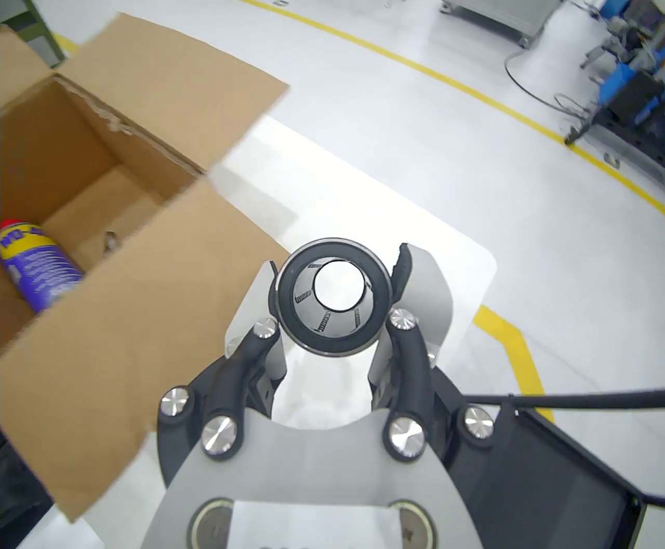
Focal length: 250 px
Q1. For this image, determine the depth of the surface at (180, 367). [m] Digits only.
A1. 0.167

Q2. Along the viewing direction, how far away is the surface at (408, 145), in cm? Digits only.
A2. 141.4

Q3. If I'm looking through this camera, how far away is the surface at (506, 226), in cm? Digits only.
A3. 119.1

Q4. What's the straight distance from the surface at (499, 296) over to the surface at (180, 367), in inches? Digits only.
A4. 48.3

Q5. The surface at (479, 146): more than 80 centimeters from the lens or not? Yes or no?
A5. Yes

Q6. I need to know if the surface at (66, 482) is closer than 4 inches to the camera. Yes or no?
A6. No

